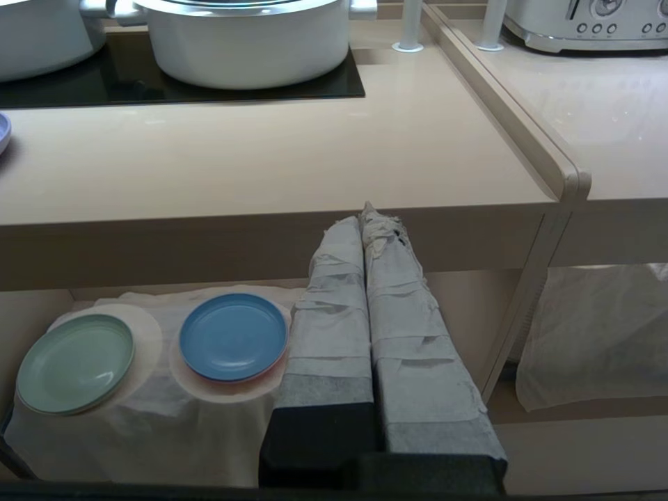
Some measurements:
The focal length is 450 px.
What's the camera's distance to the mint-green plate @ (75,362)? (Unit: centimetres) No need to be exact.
about 77 centimetres

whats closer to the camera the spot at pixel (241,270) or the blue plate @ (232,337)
the spot at pixel (241,270)

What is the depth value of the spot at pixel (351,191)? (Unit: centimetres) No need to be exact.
about 46 centimetres

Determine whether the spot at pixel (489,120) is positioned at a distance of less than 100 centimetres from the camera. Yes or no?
yes

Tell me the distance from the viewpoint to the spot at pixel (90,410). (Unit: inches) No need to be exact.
about 28 inches

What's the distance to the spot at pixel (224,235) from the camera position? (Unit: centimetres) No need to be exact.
about 44 centimetres

